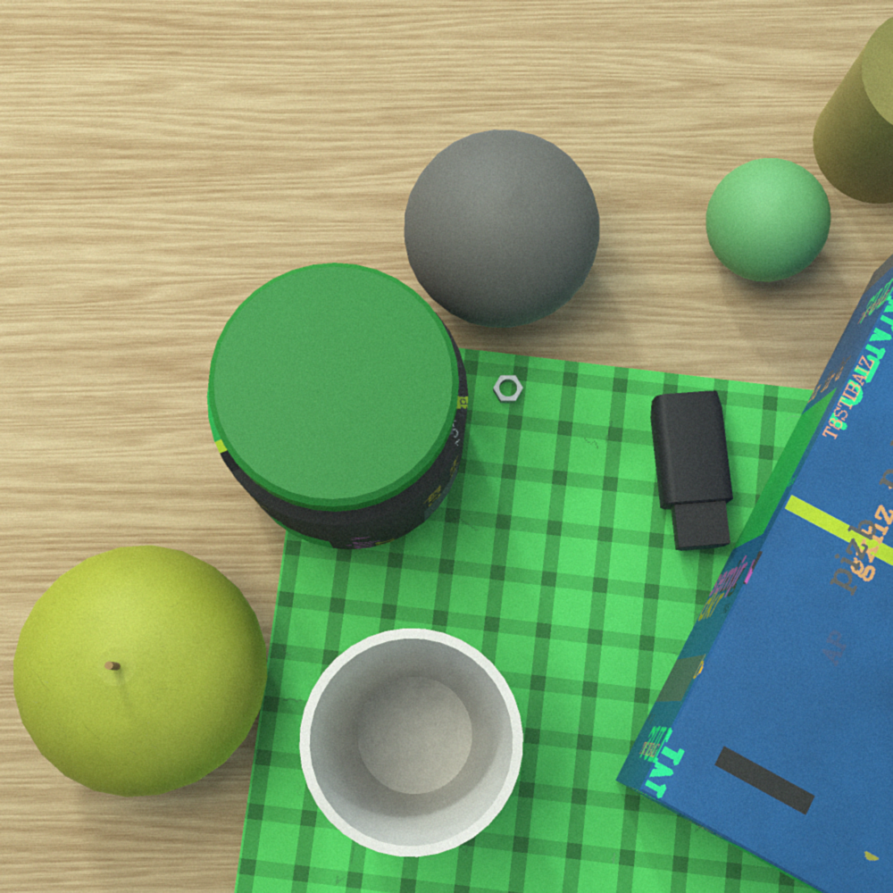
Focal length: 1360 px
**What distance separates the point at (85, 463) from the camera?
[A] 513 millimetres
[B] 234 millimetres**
A

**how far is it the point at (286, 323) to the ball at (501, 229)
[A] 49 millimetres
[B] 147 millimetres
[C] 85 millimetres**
C

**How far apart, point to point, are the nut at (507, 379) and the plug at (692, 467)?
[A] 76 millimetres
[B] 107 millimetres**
A

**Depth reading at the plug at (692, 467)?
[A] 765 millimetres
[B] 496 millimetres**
B

